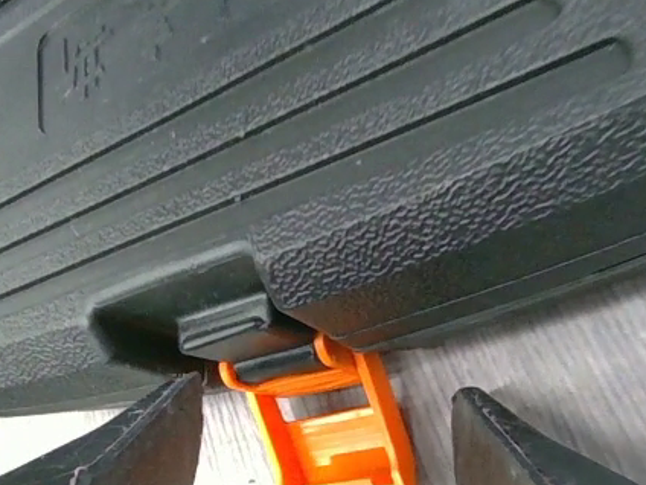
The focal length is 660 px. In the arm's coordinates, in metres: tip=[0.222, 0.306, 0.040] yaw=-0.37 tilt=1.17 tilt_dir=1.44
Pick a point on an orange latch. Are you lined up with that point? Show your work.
Orange latch: pixel (340, 452)
Going straight down, the gripper lands at: (362, 404)
Gap right in the image ≈ -0.008 m
Gap up in the image ≈ -0.012 m
Image right, in the arm's axes = (cos(yaw), sin(yaw)) = (cos(-0.37), sin(-0.37)) = (0.932, -0.362)
Image up, in the arm's axes = (-sin(yaw), cos(yaw)) = (0.362, 0.932)
Move = gap right × image right + gap up × image up = -0.008 × (0.932, -0.362) + (-0.012) × (0.362, 0.932) = (-0.012, -0.008) m
New position = tip + move = (0.222, 0.306) + (-0.012, -0.008) = (0.210, 0.298) m
Distance to move = √((-0.012)² + (-0.008)²) = 0.014 m
Lined up (within 0.02 m)? 0.014 < 0.02, so yes
